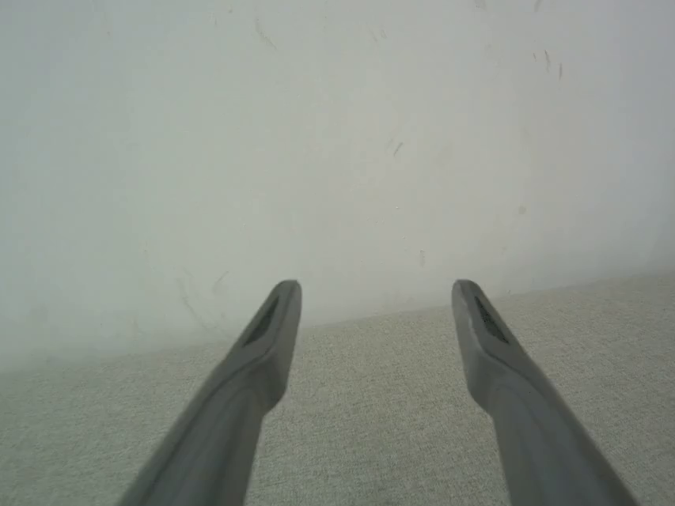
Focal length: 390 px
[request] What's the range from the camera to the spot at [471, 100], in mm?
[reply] Roughly 368 millimetres
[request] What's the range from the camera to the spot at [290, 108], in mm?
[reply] Roughly 352 millimetres
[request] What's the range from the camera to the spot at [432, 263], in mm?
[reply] Roughly 447 millimetres
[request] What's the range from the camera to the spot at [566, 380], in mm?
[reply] Roughly 229 millimetres
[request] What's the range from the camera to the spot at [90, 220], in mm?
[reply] Roughly 378 millimetres
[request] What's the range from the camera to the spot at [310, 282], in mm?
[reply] Roughly 437 millimetres
